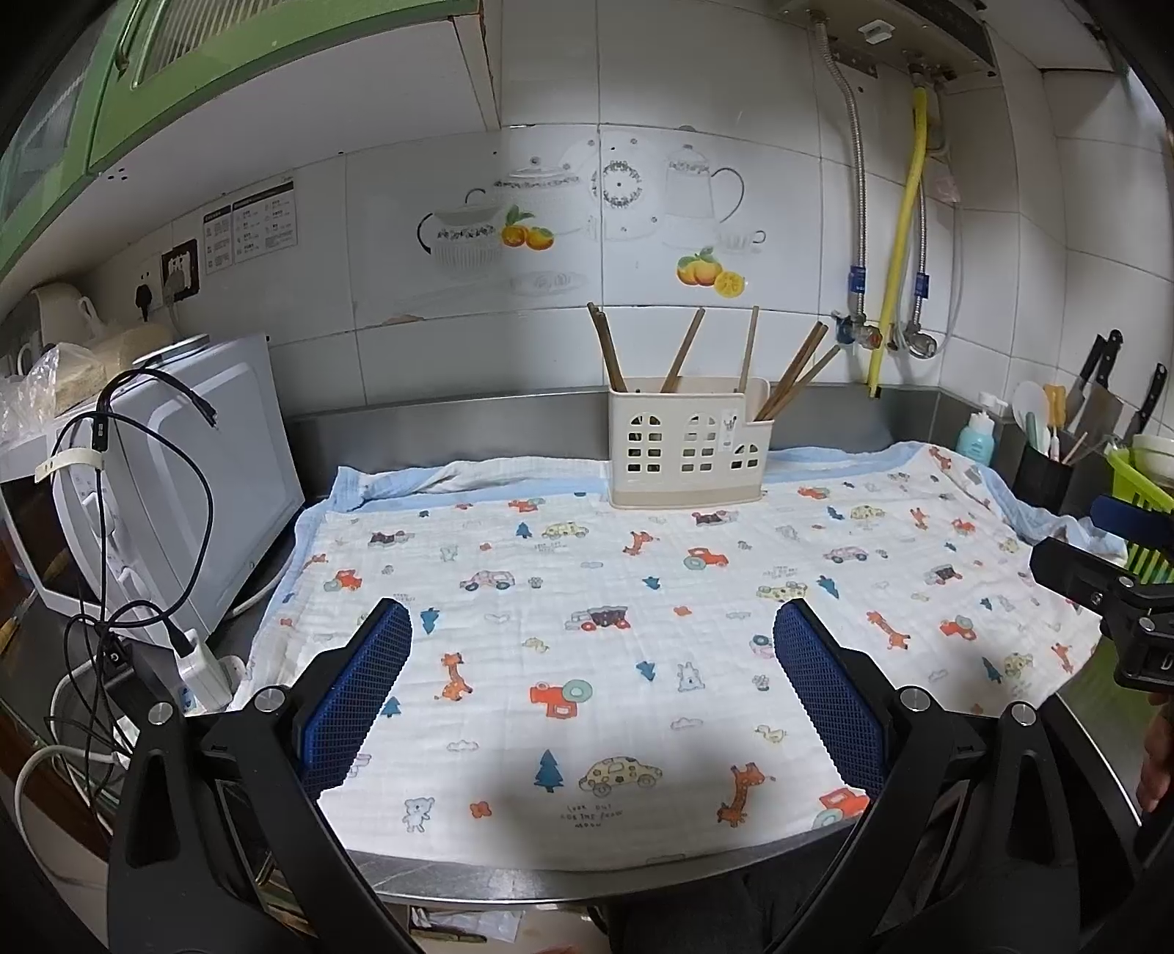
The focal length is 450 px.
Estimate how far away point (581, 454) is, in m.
0.614
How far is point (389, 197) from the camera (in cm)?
45.1
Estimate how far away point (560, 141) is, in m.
0.452
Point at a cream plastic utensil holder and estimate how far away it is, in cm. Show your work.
Location: (695, 445)
Edge pixels: (690, 377), (691, 506)
Size in pixels = √((691 − 690)² + (506 − 377)²) = 129 px
Actual size ≈ 15.5 cm
Depth = focal length × actual size / size in pixels = 450 × 15.5 / 129 = 54.1 cm
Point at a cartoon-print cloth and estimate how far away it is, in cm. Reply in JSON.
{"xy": [593, 700], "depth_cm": 29.7}
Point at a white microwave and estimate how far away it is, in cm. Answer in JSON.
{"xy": [242, 531], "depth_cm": 38.2}
